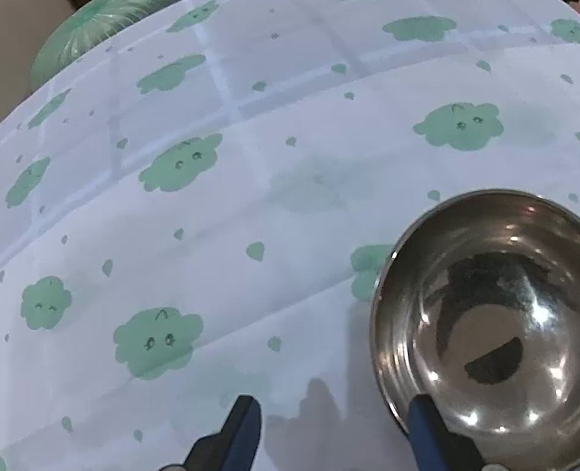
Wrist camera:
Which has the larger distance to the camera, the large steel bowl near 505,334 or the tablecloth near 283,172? Comparing the tablecloth near 283,172 and the large steel bowl near 505,334, the more distant object is the tablecloth.
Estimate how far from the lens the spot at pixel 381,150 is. The image puts the spot at pixel 381,150 at a depth of 23.6 cm.
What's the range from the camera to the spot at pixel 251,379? The scene depth at the spot at pixel 251,379 is 19.2 cm.
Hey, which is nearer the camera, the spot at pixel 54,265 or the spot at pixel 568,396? The spot at pixel 54,265 and the spot at pixel 568,396 differ in depth, and the closer of them is the spot at pixel 568,396.
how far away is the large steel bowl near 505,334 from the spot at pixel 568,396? A straight line from the spot at pixel 568,396 to the large steel bowl near 505,334 would be 4.5 cm long.
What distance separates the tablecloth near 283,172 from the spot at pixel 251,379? The distance from the tablecloth near 283,172 to the spot at pixel 251,379 is 13.4 cm.
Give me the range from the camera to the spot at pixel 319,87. The camera is separated from the spot at pixel 319,87 by 27.3 cm.
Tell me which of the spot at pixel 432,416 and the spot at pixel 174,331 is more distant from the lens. Of the spot at pixel 432,416 and the spot at pixel 174,331, the camera is farther from the spot at pixel 174,331.
